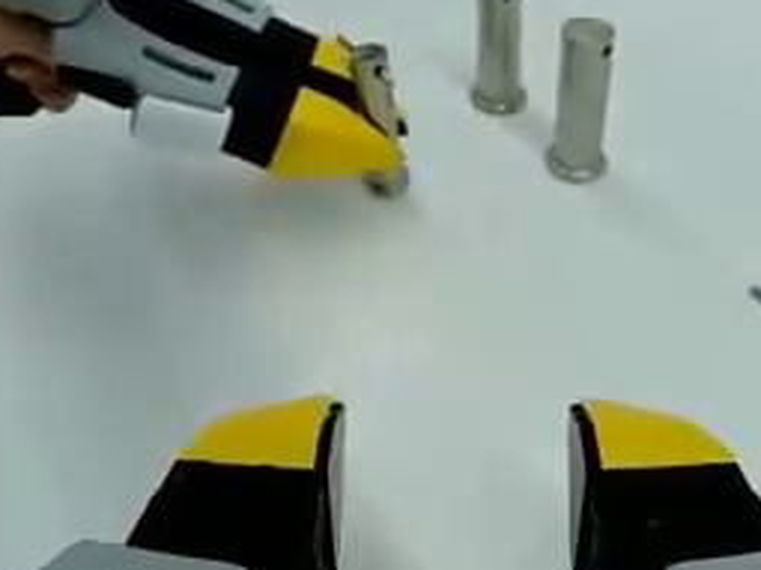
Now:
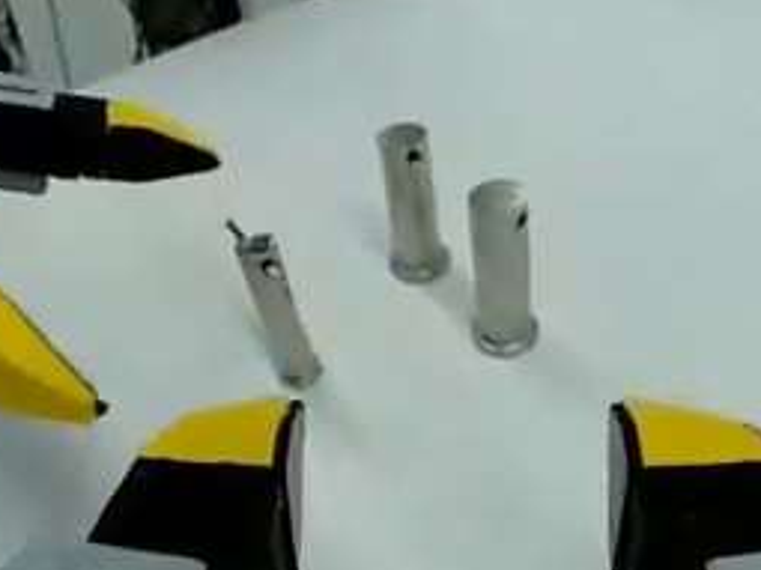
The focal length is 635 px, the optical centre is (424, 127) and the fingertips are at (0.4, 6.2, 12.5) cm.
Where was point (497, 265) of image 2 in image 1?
[579, 97]
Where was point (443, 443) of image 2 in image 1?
[518, 252]
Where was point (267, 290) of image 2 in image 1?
[375, 94]
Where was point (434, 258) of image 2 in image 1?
[511, 95]
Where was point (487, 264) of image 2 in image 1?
[570, 95]
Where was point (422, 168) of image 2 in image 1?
[514, 8]
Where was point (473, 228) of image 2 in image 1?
[562, 57]
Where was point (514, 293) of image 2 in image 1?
[591, 126]
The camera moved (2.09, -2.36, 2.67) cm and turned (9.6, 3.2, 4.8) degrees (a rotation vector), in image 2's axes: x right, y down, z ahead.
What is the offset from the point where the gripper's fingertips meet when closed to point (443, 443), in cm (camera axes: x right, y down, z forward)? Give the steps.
In image 1: (518, 252)
Lens distortion: too large to triangulate
Estimated depth ≈ 18.8 cm
Right of the camera ≈ 0.6 cm
Down from the camera ≈ 10.3 cm
From the fingertips = (right, down, depth) − fingertips = (0.6, 10.3, 18.8) − (0.4, 6.2, 12.5) = (0.2, 4.1, 6.3) cm
Between the fingers? no
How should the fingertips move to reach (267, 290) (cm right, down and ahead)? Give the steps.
In image 1: (375, 94)
Lens distortion: too large to triangulate
Estimated depth ≈ 19.3 cm
Right of the camera ≈ -5.0 cm
Down from the camera ≈ 5.2 cm
From the fingertips = (right, down, depth) − fingertips = (-5.0, 5.2, 19.3) − (0.4, 6.2, 12.5) = (-5.4, -1.0, 6.8) cm
Between the fingers? no
